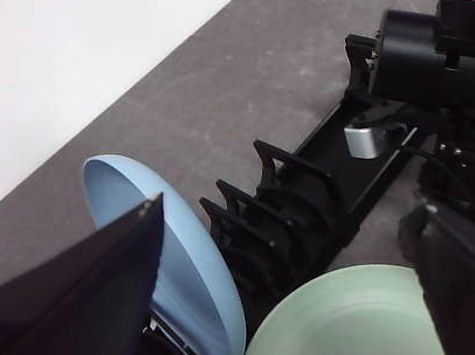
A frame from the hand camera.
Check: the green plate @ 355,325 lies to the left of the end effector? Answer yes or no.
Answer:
No.
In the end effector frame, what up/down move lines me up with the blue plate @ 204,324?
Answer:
Down 257 millimetres.
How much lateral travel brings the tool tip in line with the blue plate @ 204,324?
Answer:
Left 70 millimetres.
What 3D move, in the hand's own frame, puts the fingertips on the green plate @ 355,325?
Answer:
Right 56 millimetres, down 255 millimetres, forward 234 millimetres.
